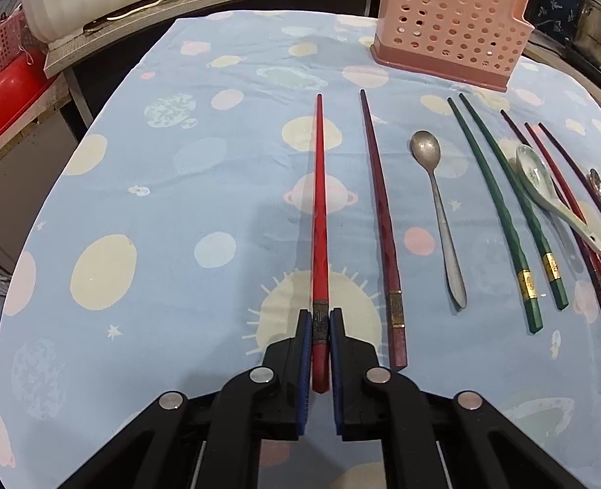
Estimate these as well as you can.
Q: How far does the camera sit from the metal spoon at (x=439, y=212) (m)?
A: 0.177 metres
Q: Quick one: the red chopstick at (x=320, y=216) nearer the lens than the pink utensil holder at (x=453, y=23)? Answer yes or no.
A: yes
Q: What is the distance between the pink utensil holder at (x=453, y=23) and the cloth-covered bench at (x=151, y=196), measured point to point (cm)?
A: 33.2 centimetres
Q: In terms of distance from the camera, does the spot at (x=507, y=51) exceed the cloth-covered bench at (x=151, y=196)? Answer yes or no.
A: yes
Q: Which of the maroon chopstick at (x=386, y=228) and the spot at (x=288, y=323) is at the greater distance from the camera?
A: the maroon chopstick at (x=386, y=228)
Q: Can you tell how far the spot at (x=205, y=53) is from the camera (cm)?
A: 29.7 centimetres
